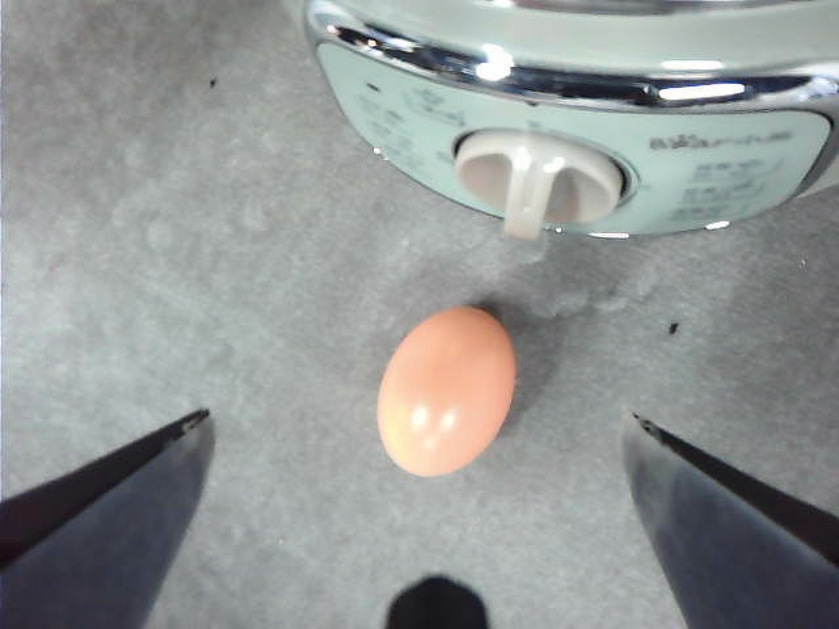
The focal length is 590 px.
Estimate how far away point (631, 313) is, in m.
0.210
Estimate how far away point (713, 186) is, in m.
0.128
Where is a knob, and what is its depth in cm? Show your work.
Pixel: (540, 177)
Endpoints: (458, 175), (619, 198)
Size in the image = √((619 − 458)² + (198 − 175)²) = 163 px
Real size ≈ 3.6 cm
Distance = focal length × real size ÷ size in the image = 590 × 3.6 ÷ 163 = 13.0 cm
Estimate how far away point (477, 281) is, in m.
0.224
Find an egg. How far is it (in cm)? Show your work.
Pixel: (447, 387)
Endpoints: (406, 470), (485, 312)
Size in the image = √((485 − 406)² + (470 − 312)²) = 177 px
Real size ≈ 5.8 cm
Distance = focal length × real size ÷ size in the image = 590 × 5.8 ÷ 177 = 19.3 cm
